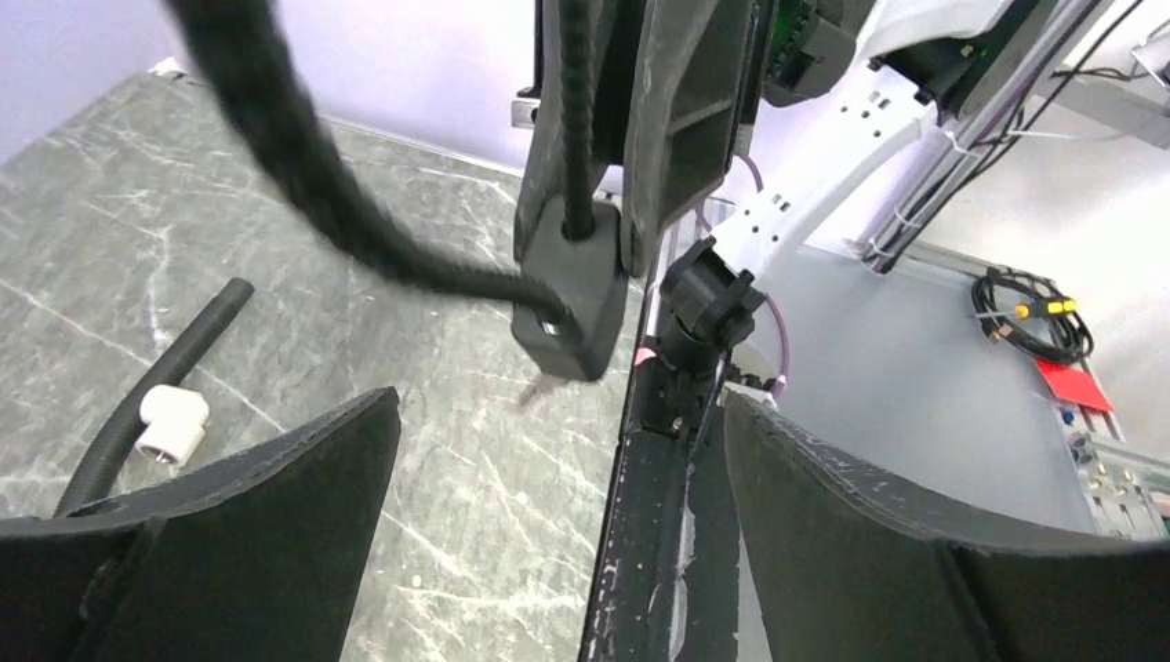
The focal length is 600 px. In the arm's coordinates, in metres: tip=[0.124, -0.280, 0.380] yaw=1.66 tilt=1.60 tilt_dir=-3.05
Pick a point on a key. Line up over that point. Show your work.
Key: at (534, 392)
Where the gripper would land: (559, 404)
Gap right in the picture ≈ 0.021 m (measured parallel to the ground, though from here the point appears left of the landing spot)
Gap up in the picture ≈ 0.253 m
Picture right, in the arm's axes = (cos(yaw), sin(yaw)) = (cos(1.66), sin(1.66)) = (-0.089, 0.996)
Picture up, in the arm's axes = (-sin(yaw), cos(yaw)) = (-0.996, -0.089)
Move = gap right * picture right + gap up * picture up = 0.021 * (-0.089, 0.996) + 0.253 * (-0.996, -0.089) = (-0.254, -0.002) m
Goal = tip + move = (0.124, -0.280) + (-0.254, -0.002) = (-0.130, -0.282) m
Length of the move = sqrt((-0.254)^2 + (-0.002)^2) = 0.254 m
Already lined up (within 0.02 m)? 0.254 >= 0.02, so no
